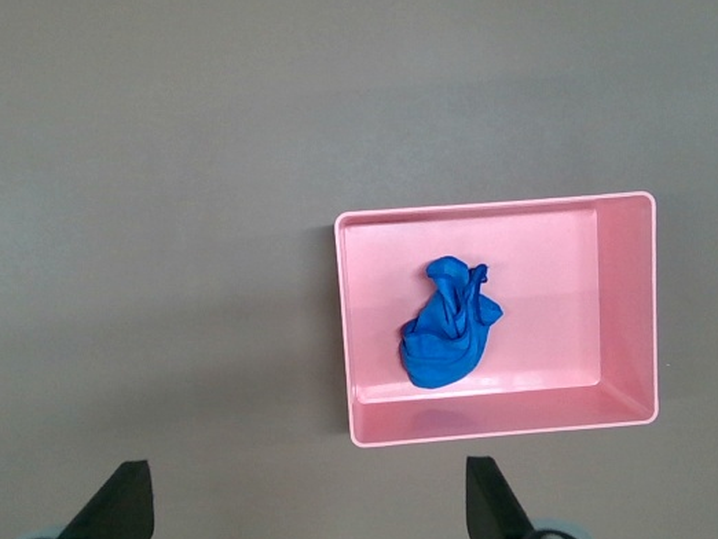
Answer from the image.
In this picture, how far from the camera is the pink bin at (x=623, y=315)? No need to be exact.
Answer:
The pink bin at (x=623, y=315) sits about 60 cm away.
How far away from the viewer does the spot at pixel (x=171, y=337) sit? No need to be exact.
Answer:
It's roughly 62 cm from the lens.
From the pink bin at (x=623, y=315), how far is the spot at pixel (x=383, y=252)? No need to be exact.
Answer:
About 28 cm.
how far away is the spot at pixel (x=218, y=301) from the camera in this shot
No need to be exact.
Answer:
About 62 cm from the camera.
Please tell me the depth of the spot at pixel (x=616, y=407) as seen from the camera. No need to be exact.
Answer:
It's roughly 59 cm from the lens.
